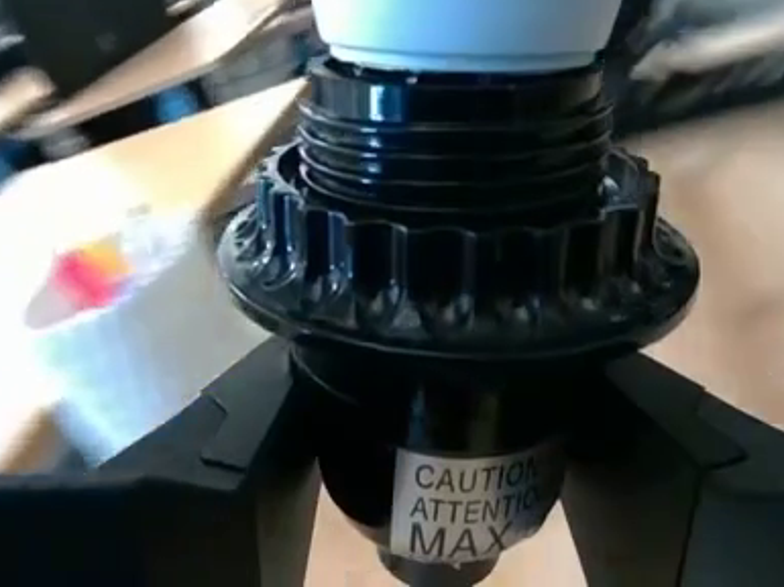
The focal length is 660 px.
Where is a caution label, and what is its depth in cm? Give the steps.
Position in the image: (473, 504)
Edge pixels: (394, 507), (553, 503)
Size in the image = sqrt((553 - 394)^2 + (507 - 503)^2) = 159 px
Physical size ≈ 2.1 cm
Distance from the camera = focal length * physical size / size in the image = 660 * 2.1 / 159 = 8.7 cm
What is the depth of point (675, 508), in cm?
6.2
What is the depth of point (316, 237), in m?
0.07
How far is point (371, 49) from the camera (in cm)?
7.6
